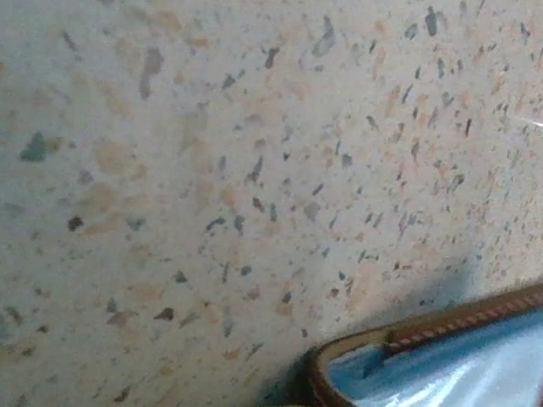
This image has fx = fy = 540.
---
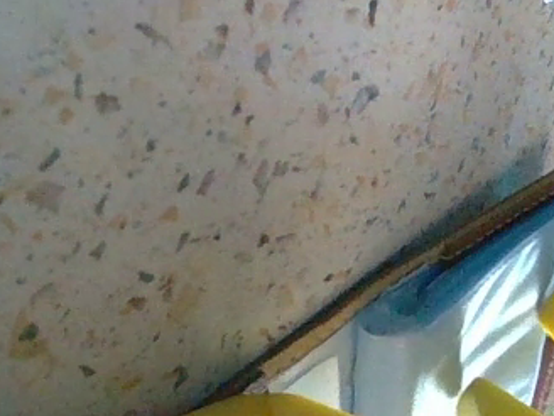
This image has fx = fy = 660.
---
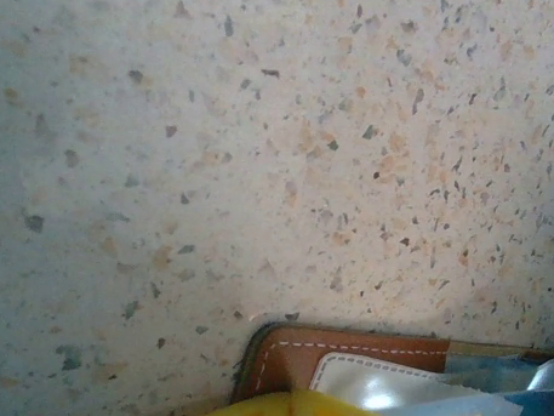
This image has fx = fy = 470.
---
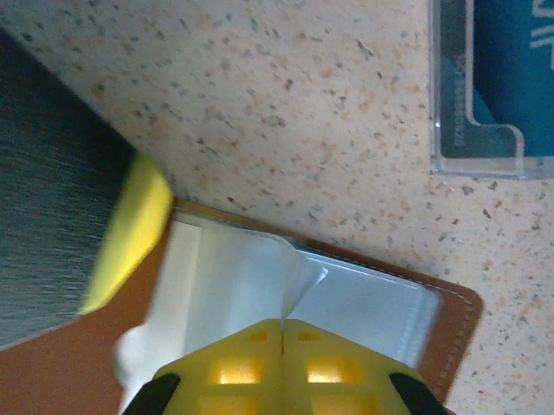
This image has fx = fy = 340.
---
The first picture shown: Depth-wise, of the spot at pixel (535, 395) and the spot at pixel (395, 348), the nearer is the spot at pixel (395, 348).
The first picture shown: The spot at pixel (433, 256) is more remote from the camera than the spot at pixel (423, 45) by 0.028 metres.
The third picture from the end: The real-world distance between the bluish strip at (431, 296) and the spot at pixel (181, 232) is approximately 0.056 metres.
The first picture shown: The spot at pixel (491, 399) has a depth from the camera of 0.111 metres.
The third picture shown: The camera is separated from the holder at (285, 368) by 0.087 metres.
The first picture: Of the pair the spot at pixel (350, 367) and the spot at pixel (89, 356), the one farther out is the spot at pixel (350, 367).
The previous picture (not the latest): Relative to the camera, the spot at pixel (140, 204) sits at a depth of 0.069 metres.
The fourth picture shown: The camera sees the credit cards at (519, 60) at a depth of 0.089 metres.
